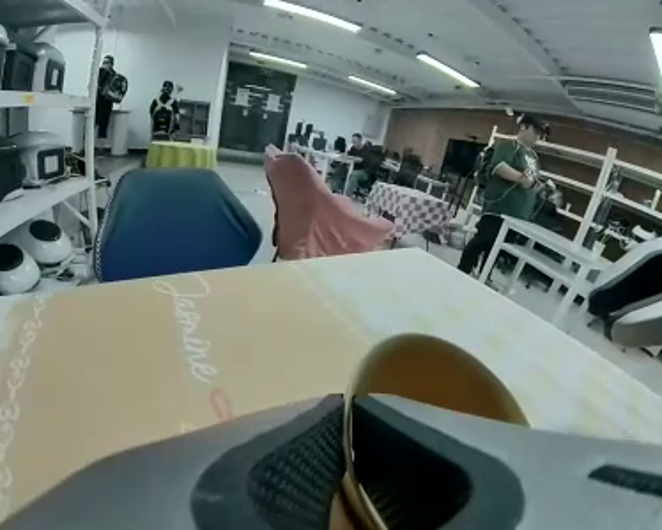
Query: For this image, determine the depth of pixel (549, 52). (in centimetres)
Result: 221
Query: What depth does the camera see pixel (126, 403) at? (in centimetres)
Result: 15
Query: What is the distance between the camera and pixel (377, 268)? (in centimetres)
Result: 45
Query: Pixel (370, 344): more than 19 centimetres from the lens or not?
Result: yes
